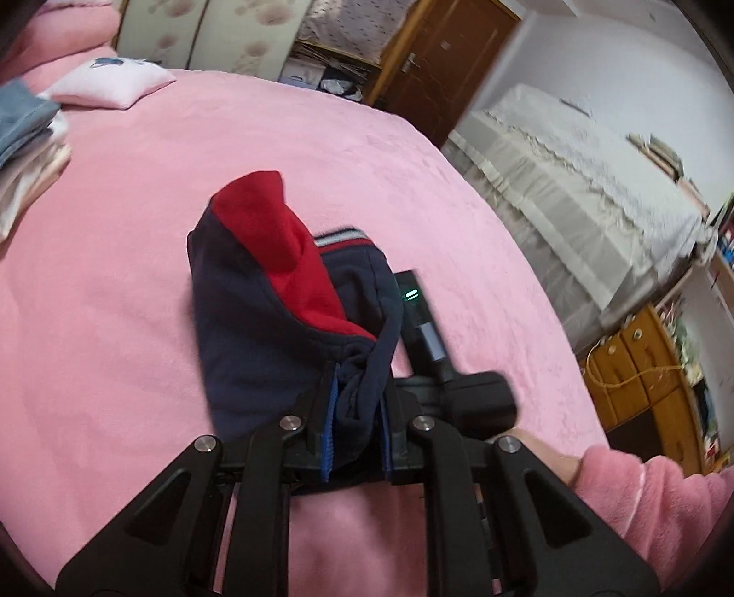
How far off is the surface at [401, 246] from whoever took this picture?
A: 19.7 inches
B: 43.6 inches
C: 29.3 inches
Answer: A
Is the camera closer to the surface at [293, 63] than to the surface at [317, 102]?
A: Yes
B: No
Answer: B
What's the straight distance from the surface at [407, 137] over to the surface at [352, 73]?
A: 65.4 inches
B: 31.0 inches
Answer: A
closer to camera: the surface at [352, 73] or the surface at [268, 127]?
A: the surface at [268, 127]
B: the surface at [352, 73]
Answer: A
Estimate the distance between the camera and the surface at [528, 286].
A: 26.5 inches
B: 16.8 inches
C: 41.7 inches
Answer: A
Based on this photo, what's the distance between the surface at [268, 127] and the surface at [401, 246]?
A: 20.3 inches
B: 42.3 inches
Answer: A
depth from camera for the surface at [407, 137]
A: 160.4 inches
B: 297.7 inches
C: 86.5 inches
D: 46.6 inches
Answer: D
Quick check: how far is the surface at [528, 286] from the surface at [317, 102]?
A: 45.3 inches
B: 159.2 inches
C: 84.9 inches
Answer: A
